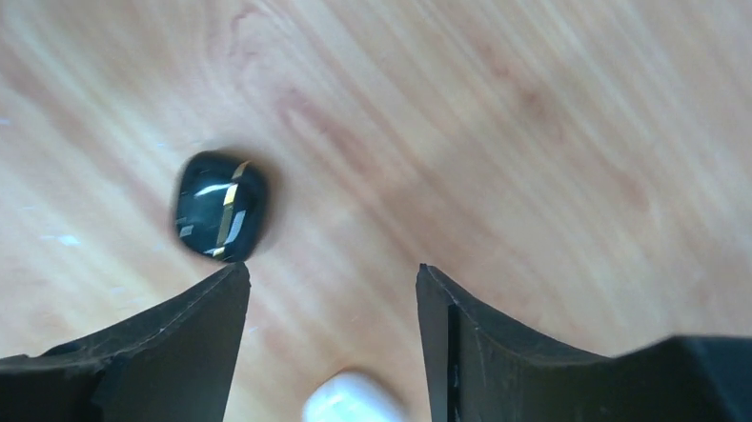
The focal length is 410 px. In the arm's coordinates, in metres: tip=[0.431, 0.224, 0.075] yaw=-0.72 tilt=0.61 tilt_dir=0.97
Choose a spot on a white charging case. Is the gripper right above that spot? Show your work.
White charging case: at (355, 419)
Spot straight below the gripper: (343, 228)
Error right in the image ≈ 0.007 m
Error up in the image ≈ -0.099 m
Image right, in the arm's axes = (cos(yaw), sin(yaw)) = (cos(-0.72), sin(-0.72)) = (0.752, -0.659)
Image up, in the arm's axes = (-sin(yaw), cos(yaw)) = (0.659, 0.752)
Move = error right × image right + error up × image up = 0.007 × (0.752, -0.659) + (-0.099) × (0.659, 0.752) = (-0.060, -0.079) m
Goal = tip + move = (0.431, 0.224) + (-0.060, -0.079) = (0.371, 0.145) m
Distance to move = √((-0.060)² + (-0.079)²) = 0.099 m
Lined up (within 0.02 m)? 0.099 ≥ 0.02, so no
